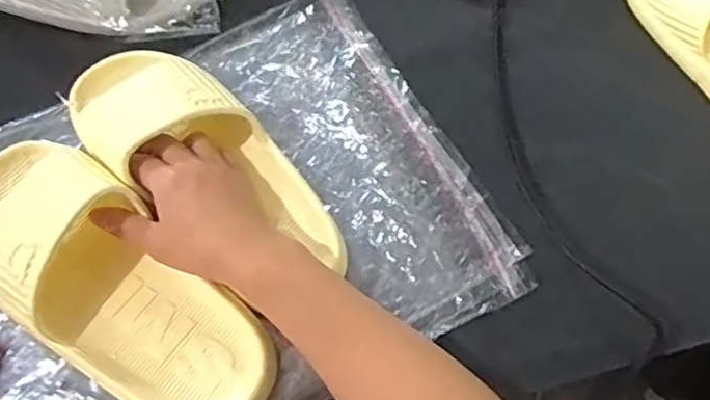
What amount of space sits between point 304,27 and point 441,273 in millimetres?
244

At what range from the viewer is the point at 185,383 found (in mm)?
405

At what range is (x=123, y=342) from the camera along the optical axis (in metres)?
0.417

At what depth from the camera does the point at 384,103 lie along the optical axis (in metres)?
0.492

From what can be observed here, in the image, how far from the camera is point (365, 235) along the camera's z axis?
17.95 inches

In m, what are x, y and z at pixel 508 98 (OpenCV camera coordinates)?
(0.127, -0.084, 0.504)

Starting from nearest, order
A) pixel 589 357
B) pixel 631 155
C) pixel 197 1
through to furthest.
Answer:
1. pixel 589 357
2. pixel 631 155
3. pixel 197 1

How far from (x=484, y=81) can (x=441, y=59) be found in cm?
4.3

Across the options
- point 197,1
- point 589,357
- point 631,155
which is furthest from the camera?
point 197,1

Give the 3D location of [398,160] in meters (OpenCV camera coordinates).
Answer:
(0.034, -0.031, 0.479)

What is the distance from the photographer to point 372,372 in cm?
38.3

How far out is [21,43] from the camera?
0.536 meters

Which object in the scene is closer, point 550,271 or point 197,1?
point 550,271

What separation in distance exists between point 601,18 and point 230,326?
40.4 cm

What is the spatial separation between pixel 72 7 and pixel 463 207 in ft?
1.209

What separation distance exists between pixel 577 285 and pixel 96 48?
1.430 ft

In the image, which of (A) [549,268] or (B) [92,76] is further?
(B) [92,76]

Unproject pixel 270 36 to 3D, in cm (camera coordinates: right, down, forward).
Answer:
(-7.3, -14.2, 53.3)

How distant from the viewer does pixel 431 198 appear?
0.467 meters

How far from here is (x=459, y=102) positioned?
1.653ft

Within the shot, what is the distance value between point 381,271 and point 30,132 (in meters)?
0.298

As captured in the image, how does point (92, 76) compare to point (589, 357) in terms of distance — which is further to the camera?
point (92, 76)

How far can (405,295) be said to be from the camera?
43.8 centimetres
